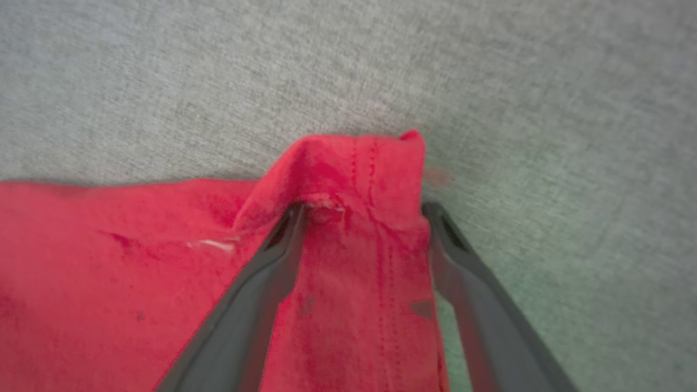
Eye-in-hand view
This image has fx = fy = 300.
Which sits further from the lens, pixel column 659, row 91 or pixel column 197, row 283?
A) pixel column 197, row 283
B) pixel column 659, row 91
A) pixel column 197, row 283
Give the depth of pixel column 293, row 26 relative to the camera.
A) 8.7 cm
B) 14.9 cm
A) 8.7 cm
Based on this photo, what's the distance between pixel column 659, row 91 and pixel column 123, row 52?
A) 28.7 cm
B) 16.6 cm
B) 16.6 cm
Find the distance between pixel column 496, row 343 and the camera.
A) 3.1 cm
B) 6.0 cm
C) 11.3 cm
B) 6.0 cm
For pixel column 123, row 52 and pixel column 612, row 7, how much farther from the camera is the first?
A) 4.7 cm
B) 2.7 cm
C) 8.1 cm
B) 2.7 cm
